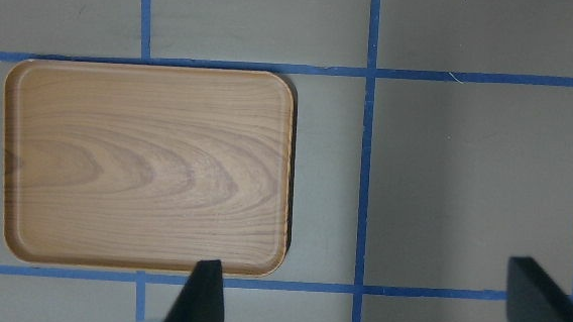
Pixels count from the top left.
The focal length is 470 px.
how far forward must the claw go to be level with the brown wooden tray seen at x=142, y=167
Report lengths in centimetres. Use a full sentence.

Ignoring sideways offset, the brown wooden tray seen at x=142, y=167 is ahead of the fingertips along the gripper's pointing direction by 34.6 centimetres.

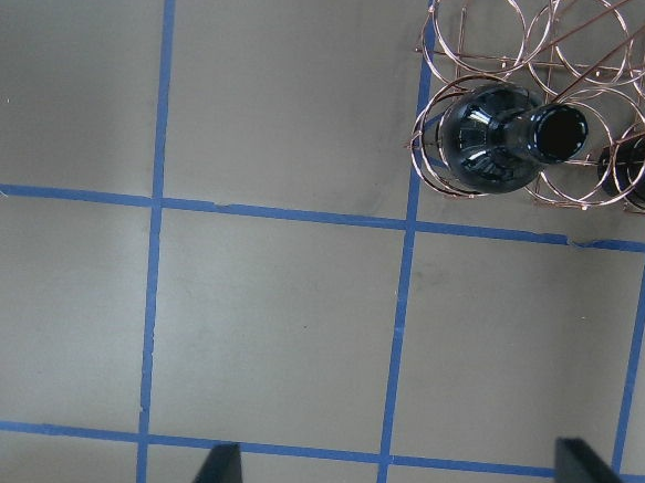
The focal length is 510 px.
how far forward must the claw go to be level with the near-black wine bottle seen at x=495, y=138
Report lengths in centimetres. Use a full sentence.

Ignoring sideways offset, the near-black wine bottle seen at x=495, y=138 is ahead of the fingertips along the gripper's pointing direction by 14.7 centimetres.

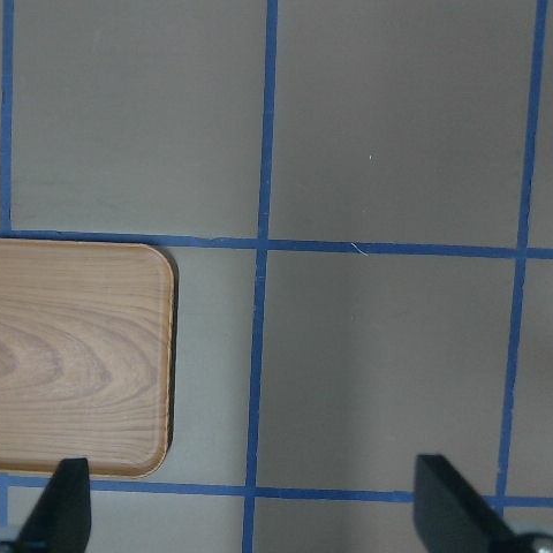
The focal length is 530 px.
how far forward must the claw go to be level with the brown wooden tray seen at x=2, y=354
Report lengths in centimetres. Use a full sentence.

Ignoring sideways offset, the brown wooden tray seen at x=2, y=354 is ahead of the fingertips along the gripper's pointing direction by 34.8 centimetres.

